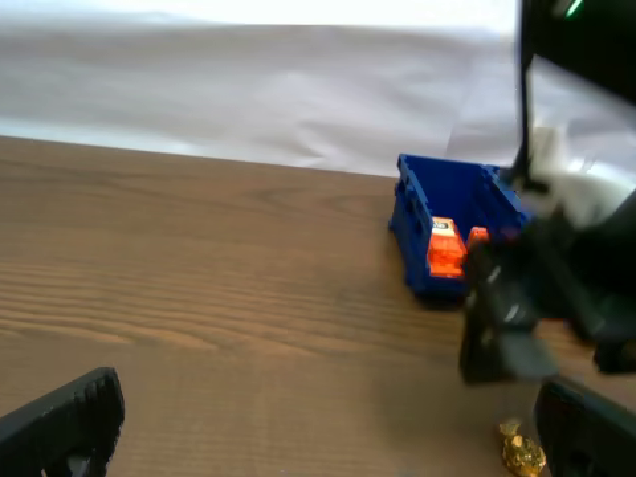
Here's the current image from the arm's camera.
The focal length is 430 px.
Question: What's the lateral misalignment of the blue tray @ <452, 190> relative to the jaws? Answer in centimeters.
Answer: Right by 12.6cm.

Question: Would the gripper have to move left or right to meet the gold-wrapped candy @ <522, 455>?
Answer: Right.

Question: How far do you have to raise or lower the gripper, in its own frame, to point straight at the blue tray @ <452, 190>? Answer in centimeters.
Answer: Down by 9.7cm.

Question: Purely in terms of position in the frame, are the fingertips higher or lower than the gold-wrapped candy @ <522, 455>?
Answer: Higher.

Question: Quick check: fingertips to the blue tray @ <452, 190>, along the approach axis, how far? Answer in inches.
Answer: ~16.1in.

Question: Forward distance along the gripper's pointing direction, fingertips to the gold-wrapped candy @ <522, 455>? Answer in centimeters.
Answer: ~11.5cm.

